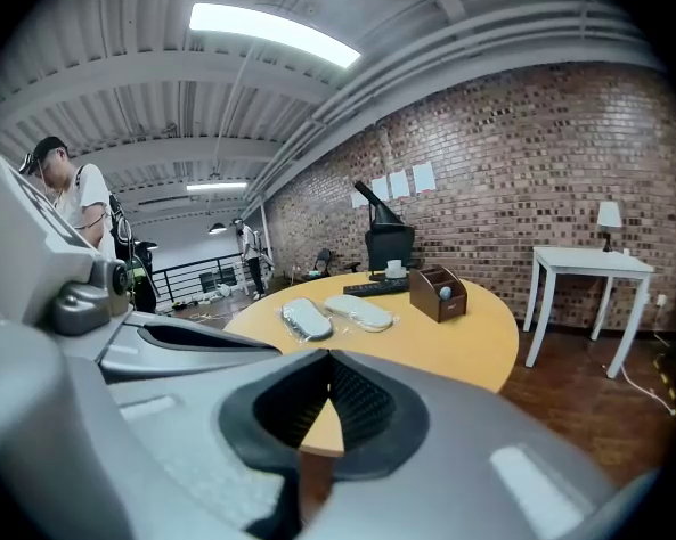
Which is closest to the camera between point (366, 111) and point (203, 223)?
point (366, 111)
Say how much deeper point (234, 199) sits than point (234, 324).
13.5 ft
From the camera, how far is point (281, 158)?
9.0 ft
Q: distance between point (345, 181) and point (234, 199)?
13.9 ft
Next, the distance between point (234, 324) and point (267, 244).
15.1 ft
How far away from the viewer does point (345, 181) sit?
7.6 ft
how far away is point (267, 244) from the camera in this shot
15.5 ft
